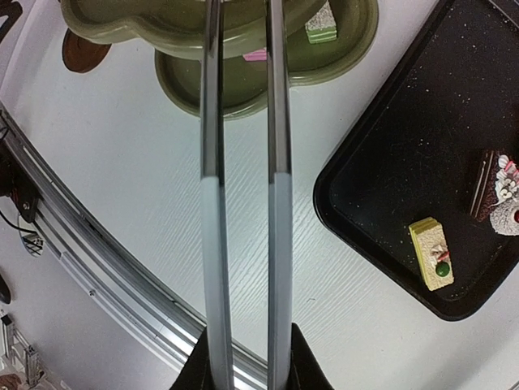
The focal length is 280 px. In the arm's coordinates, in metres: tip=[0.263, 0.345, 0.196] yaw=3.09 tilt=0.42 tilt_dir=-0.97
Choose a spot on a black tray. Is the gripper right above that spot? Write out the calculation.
Black tray: pixel (404, 166)
Going straight down, the gripper lands at: (302, 221)
Gap right in the image ~ 0.103 m
Gap up in the image ~ 0.057 m
Image right, in the arm's axes = (cos(yaw), sin(yaw)) = (cos(3.09), sin(3.09)) = (-0.999, 0.052)
Image up, in the arm's axes = (-sin(yaw), cos(yaw)) = (-0.052, -0.999)
Move = gap right * image right + gap up * image up = 0.103 * (-0.999, 0.052) + 0.057 * (-0.052, -0.999) = (-0.106, -0.052) m
Goal = tip + move = (0.263, 0.345) + (-0.106, -0.052) = (0.157, 0.293) m
Distance to move = sqrt((-0.106)**2 + (-0.052)**2) = 0.118 m
Lined up (within 0.02 m)? 0.118 >= 0.02, so no
